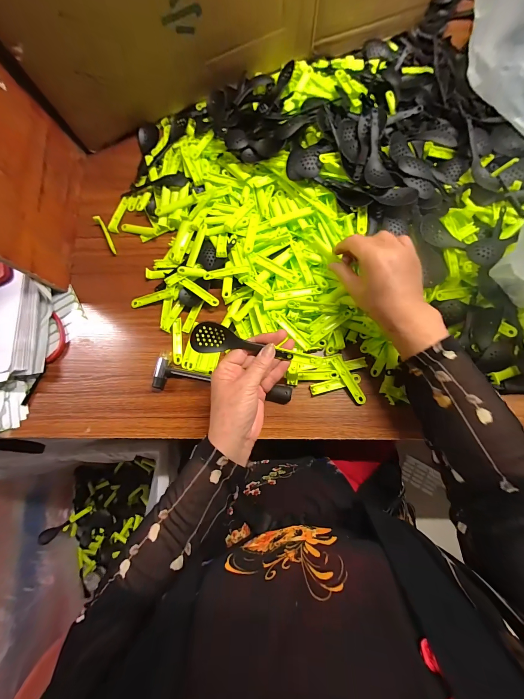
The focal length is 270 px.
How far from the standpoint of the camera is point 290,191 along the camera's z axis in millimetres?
440

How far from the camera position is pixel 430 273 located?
1.261ft

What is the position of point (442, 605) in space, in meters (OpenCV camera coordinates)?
(0.132, 0.187, 0.196)

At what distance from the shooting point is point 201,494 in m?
0.29

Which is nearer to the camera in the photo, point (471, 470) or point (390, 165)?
point (471, 470)

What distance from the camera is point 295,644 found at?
0.639ft

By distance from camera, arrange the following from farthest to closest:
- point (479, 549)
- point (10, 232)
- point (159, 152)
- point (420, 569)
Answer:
point (159, 152) > point (10, 232) > point (479, 549) > point (420, 569)

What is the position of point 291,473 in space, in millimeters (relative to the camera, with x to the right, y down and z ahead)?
(45, 191, 413)

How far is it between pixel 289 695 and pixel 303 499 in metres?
0.21

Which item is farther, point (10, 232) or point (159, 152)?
point (159, 152)

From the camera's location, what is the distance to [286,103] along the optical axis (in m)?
0.45

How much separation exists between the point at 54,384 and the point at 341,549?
0.47 meters

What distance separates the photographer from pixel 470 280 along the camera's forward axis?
0.39m

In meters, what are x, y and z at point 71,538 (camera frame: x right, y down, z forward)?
(-0.664, 0.658, 0.932)

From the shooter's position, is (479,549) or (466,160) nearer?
(479,549)

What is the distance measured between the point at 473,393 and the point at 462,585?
0.17 meters

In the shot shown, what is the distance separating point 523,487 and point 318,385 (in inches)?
9.16

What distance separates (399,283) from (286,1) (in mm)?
503

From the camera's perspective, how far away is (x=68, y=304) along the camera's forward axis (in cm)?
45.1

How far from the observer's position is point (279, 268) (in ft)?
1.35

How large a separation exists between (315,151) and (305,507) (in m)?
0.52

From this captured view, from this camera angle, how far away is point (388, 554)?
24.5 cm

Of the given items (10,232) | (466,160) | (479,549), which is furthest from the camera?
(466,160)
